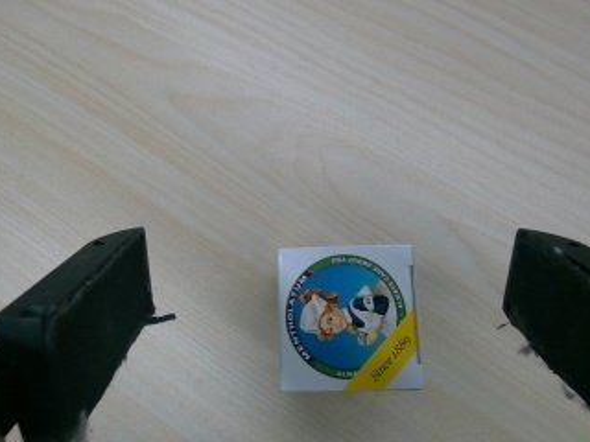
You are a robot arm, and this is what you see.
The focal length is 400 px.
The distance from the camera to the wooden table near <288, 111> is 21.2 cm.
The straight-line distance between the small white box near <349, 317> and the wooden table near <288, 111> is 12.6 cm.
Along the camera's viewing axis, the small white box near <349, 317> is 12.4 cm out.
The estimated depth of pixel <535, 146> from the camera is 20.6 cm.
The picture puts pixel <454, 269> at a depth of 19.2 cm.
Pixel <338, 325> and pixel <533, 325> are 5.4 cm apart.
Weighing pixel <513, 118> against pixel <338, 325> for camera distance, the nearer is pixel <338, 325>.
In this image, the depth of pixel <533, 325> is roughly 8.5 cm.
